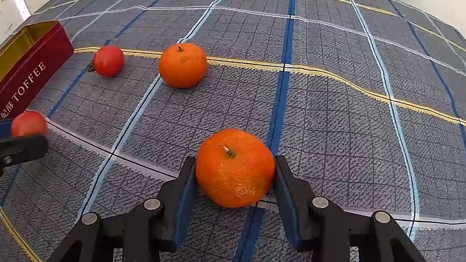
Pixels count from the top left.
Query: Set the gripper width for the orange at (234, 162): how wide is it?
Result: 4.0 cm.
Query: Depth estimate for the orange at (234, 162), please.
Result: 9.6 cm.
